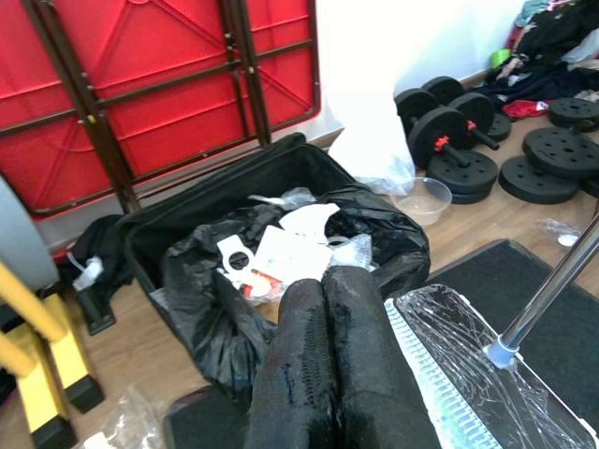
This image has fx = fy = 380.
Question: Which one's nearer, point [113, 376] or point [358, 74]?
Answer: point [113, 376]

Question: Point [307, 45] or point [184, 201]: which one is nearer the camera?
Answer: point [184, 201]

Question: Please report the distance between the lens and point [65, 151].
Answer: approx. 0.828 m

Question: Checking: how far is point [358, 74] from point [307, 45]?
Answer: approx. 0.279 m

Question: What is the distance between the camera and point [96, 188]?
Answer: approx. 0.907 m

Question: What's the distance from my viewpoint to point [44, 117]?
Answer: approx. 0.769 m

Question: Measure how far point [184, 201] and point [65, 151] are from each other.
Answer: approx. 0.328 m

